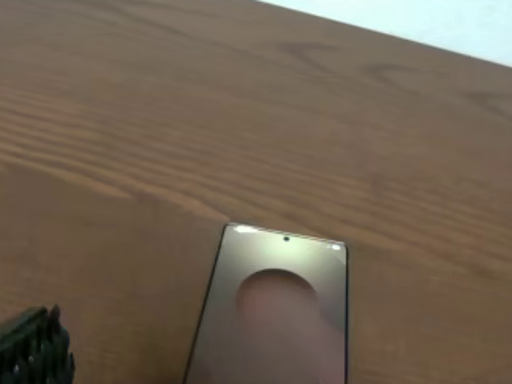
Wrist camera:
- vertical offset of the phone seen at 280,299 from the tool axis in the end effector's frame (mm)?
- 127 mm down.
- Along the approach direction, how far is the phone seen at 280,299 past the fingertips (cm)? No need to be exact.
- 15 cm.
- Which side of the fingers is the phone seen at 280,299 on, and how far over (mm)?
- 24 mm to the left.
